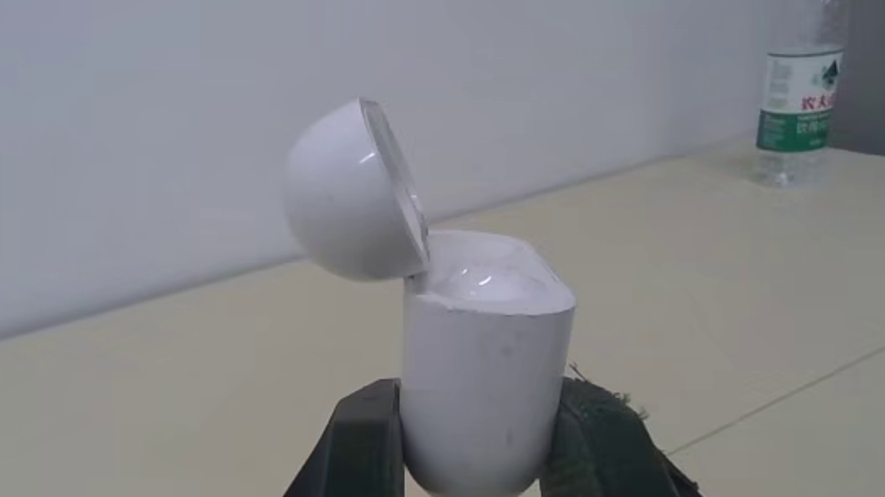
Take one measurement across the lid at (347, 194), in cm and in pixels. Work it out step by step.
Real size ≈ 1.9 cm
Edge pixels: (322, 118), (376, 279)
Size in pixels = √((376 − 322)² + (279 − 118)²) = 170 px
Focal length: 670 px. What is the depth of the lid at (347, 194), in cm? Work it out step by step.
Depth = focal length × real size ÷ size in pixels = 670 × 1.9 ÷ 170 = 7.5 cm
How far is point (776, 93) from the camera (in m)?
0.621
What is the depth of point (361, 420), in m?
0.078
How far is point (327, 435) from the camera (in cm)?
7.6
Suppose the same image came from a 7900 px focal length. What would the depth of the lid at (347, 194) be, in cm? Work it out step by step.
Depth = focal length × real size ÷ size in pixels = 7900 × 1.9 ÷ 170 = 88.3 cm
